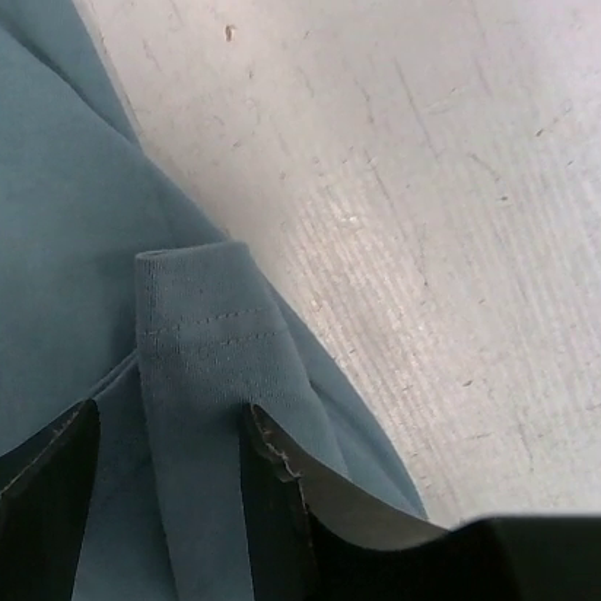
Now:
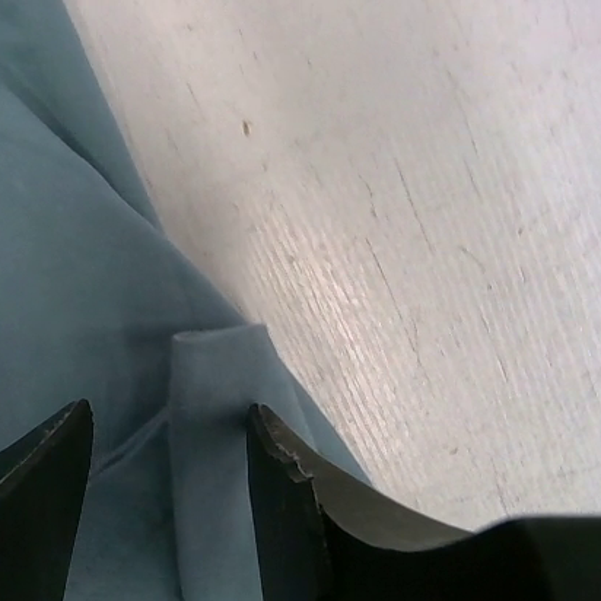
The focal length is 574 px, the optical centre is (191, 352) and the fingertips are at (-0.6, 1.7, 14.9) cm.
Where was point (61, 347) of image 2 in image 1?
[40, 277]
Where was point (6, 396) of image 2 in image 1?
out of view
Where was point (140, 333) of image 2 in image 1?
[119, 258]
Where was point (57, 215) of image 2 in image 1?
[29, 134]
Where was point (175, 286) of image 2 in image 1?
[155, 207]
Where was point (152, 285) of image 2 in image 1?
[130, 206]
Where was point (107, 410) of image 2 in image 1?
[87, 344]
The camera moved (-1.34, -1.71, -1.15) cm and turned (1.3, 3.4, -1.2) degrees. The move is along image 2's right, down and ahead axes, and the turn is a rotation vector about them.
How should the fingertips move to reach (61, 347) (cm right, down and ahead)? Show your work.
Same point in image 1: (40, 277)
Lens distortion: small
Corrected for the turn = (40, 277) rotated by (-1.3, -3.4, 1.2) degrees = (5, 285)
Disparity in y = 285 - 347 = -62 px
Pixels from centre = 285 - 352 = -67 px
Depth = (focal length × move down - pixels from centre × move ahead) / disparity = (574 × (-1.71) - (-67) × (-1.15)) / (-62) = (-981.54 - 77.05) / (-62) = -1058.59 / (-62) = 17.1 cm
Right of the camera = (x - centre x) × depth / focal length = (61 - 191) × 17.1 / 574 = -3.9 cm
Down from the camera = (y - centre y) × depth / focal length = (347 - 352) × 17.1 / 574 = -0.1 cm
From the fingertips = (right, down, depth) - fingertips = (-3.9, -0.1, 17.1) - (-0.6, 1.7, 14.9) = (-3.3, -1.8, 2.2) cm
Would closing now pinch that exact spot? no
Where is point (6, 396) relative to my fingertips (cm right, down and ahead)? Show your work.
Same point in image 1: out of view, so can't triangulate
Estimated depth ≈ 16.7 cm
Right of the camera = (x - centre x) × depth / focal length = (6 - 191) × 16.7 / 574 = -5.4 cm
Down from the camera = (y - centre y) × depth / focal length = (396 - 352) × 16.7 / 574 = 1.3 cm
From the fingertips = (right, down, depth) - fingertips = (-5.4, 1.3, 16.7) - (-0.6, 1.7, 14.9) = (-4.8, -0.4, 1.8) cm
Would closing now pinch that exact spot? maybe
